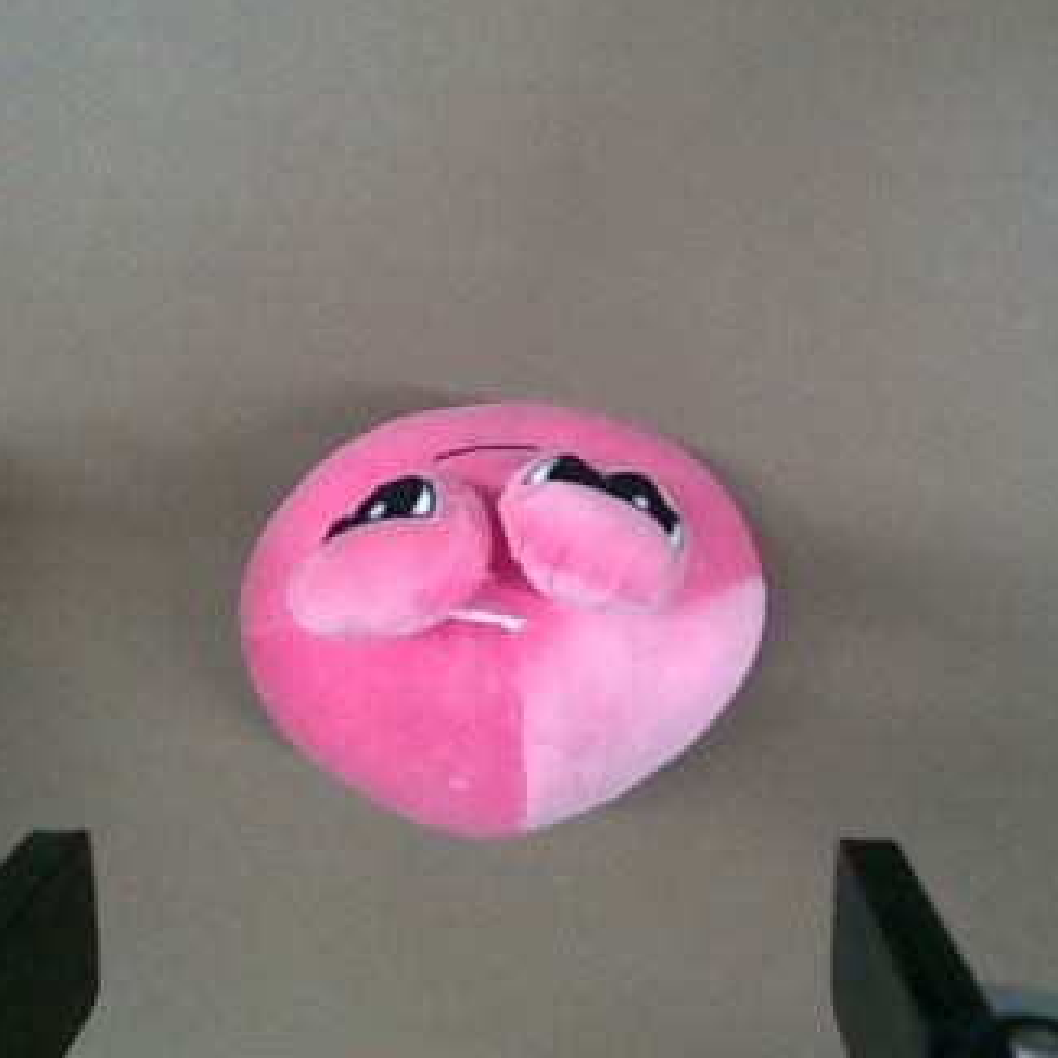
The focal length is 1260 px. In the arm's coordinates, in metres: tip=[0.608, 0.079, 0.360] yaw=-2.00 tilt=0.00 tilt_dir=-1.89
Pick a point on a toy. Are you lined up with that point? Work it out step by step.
Toy: pixel (506, 623)
Spot straight below the gripper: (515, 548)
Offset right in the picture ≈ -0.003 m
Offset up in the picture ≈ -0.029 m
Picture right, in the arm's axes = (cos(yaw), sin(yaw)) = (cos(-2.00), sin(-2.00)) = (-0.416, -0.909)
Picture up, in the arm's axes = (-sin(yaw), cos(yaw)) = (0.909, -0.416)
Move = offset right × picture right + offset up × picture up = -0.003 × (-0.416, -0.909) + (-0.029) × (0.909, -0.416) = (-0.025, 0.015) m
Goal = tip + move = (0.608, 0.079) + (-0.025, 0.015) = (0.583, 0.094) m
Distance to move = √((-0.025)² + 0.015²) = 0.029 m
Lined up (within 0.02 m)? 0.029 ≥ 0.02, so no
